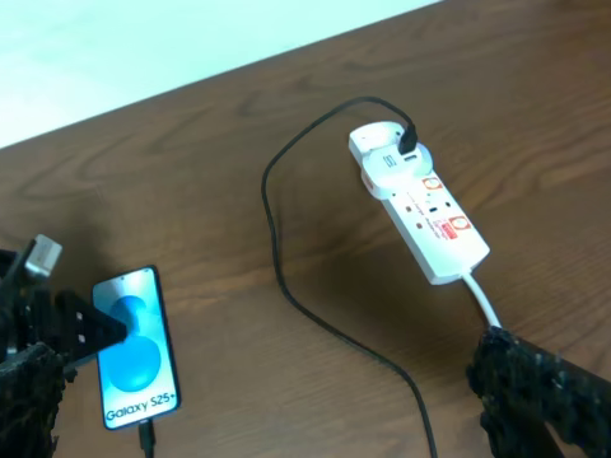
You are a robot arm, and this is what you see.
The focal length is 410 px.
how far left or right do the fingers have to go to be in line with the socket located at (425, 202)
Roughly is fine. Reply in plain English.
The side offset from the fingertips to the socket located at (425, 202) works out to 0.18 metres to the right.
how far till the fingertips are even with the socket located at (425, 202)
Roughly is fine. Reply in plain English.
Counting only the direction the gripper points, the socket located at (425, 202) is ahead of the jaw tips by 0.34 metres.
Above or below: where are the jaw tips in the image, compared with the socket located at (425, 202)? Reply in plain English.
The jaw tips appear below the socket located at (425, 202) in the image.
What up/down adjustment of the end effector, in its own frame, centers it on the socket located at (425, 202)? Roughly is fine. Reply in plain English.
For the arm to point straight at the socket located at (425, 202), its up/down shift in the tool frame is 0.09 metres down.
